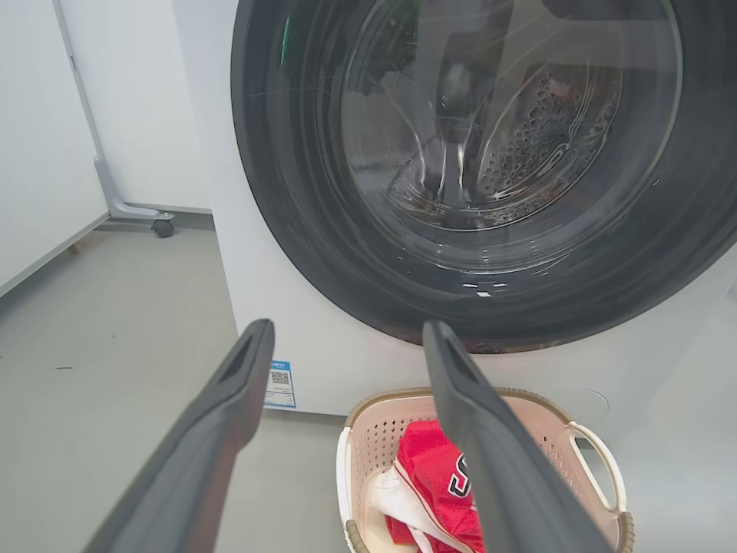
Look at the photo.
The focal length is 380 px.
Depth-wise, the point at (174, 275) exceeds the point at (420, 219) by 44.0 centimeters.
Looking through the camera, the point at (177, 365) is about 67.1 centimeters away.
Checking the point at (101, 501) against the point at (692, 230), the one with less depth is the point at (692, 230).
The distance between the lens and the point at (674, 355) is 45.9 centimeters.
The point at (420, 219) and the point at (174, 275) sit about 68.1 centimeters from each other.
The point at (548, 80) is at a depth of 34.5 centimeters.
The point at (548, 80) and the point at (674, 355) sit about 36.0 centimeters from each other.
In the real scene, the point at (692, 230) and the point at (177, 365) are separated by 74.0 centimeters, point to point.
